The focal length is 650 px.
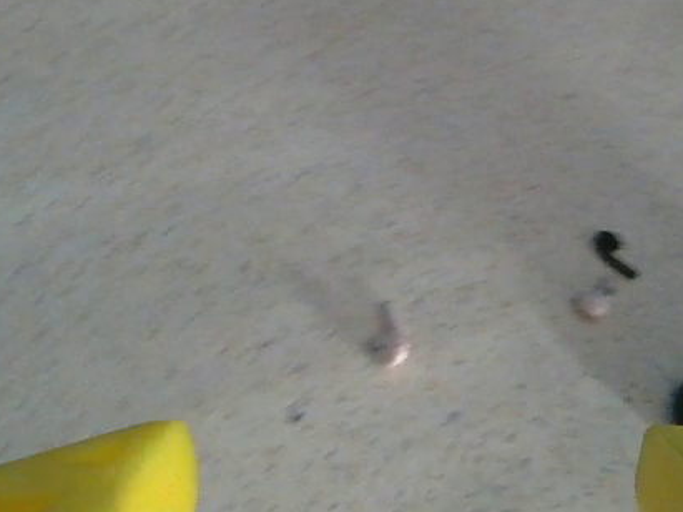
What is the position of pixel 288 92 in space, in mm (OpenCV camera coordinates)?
(-29, -93, 367)

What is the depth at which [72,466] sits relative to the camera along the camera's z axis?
79 mm

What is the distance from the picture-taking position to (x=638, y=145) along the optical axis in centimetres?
41.5

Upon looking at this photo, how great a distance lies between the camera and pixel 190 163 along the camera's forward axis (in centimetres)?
33.0

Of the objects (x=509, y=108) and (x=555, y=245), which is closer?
(x=555, y=245)

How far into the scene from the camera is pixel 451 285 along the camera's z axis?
1.082 ft

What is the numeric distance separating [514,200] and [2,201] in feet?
0.847

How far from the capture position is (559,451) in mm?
299

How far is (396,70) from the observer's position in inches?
15.54

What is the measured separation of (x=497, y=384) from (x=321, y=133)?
16.3 cm

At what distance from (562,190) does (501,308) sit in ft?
0.319

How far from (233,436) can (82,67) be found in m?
0.206

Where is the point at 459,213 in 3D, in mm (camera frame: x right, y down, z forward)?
(66, -24, 353)

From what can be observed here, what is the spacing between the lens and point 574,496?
0.290 m

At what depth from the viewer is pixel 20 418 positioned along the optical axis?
0.853ft

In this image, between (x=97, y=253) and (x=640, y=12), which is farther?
(x=640, y=12)

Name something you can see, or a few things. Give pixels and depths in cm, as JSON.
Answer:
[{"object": "centre-frame pale earbud", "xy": [386, 351], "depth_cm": 30.3}]

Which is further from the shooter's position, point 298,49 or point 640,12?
point 640,12
